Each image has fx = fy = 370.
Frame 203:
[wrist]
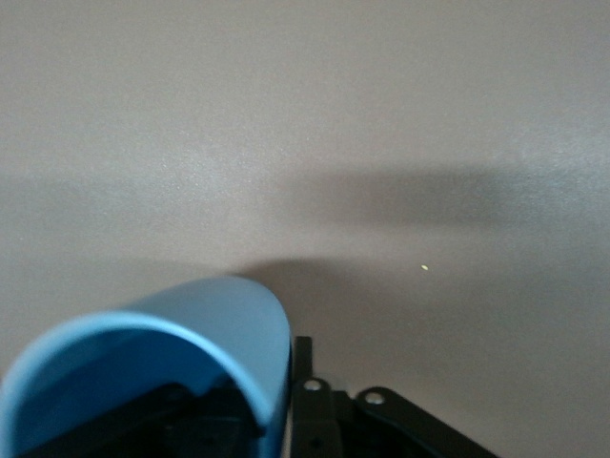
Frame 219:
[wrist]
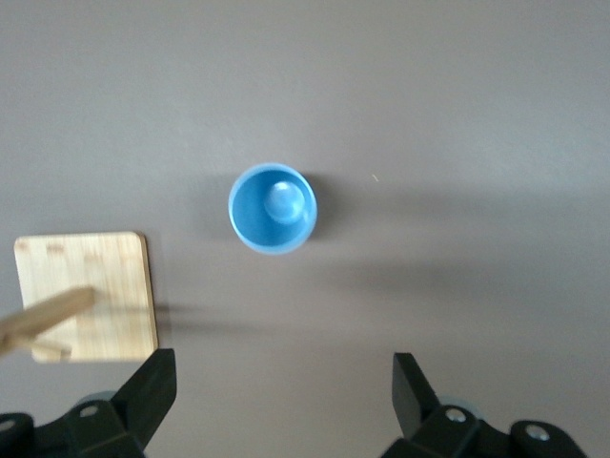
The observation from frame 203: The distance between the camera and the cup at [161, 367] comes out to seven inches.
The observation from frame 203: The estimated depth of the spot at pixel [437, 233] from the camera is eight inches.
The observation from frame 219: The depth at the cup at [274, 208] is seventeen inches.
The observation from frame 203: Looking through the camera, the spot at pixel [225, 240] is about eight inches away.
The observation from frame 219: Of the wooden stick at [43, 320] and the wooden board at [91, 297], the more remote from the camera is the wooden board.
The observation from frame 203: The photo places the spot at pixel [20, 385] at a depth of four inches.
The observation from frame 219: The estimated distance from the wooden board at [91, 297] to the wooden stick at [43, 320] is three inches.
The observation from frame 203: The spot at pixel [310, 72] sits eight inches from the camera.
